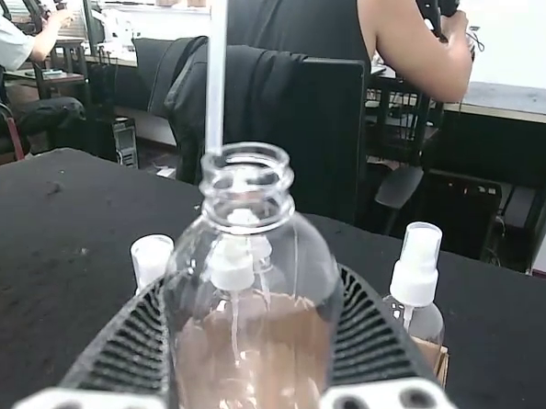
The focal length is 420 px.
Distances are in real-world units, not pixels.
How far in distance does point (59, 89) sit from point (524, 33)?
197.8 cm

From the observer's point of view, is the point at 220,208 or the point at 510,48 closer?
the point at 220,208

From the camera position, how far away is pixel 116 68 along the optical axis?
1.995m

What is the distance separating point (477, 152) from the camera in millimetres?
1473

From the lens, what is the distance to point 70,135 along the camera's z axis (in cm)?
196.9

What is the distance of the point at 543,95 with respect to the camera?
1.372 m

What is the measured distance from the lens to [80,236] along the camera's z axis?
525 millimetres

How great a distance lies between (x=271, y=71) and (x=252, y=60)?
3.6 cm

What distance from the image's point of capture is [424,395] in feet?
0.261

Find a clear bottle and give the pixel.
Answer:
(252, 305)

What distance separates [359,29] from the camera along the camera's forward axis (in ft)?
2.321

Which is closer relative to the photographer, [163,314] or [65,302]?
[163,314]

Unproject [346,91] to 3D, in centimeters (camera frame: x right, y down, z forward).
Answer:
(12.3, -18.9, 69.4)

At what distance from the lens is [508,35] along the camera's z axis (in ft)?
4.551

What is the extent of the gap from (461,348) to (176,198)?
426 mm

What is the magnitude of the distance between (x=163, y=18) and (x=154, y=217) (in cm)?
170.8

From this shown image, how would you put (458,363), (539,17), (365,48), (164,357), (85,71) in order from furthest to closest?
(85,71)
(539,17)
(365,48)
(458,363)
(164,357)

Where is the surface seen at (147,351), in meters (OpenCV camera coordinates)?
(-0.028, 0.032, 0.093)
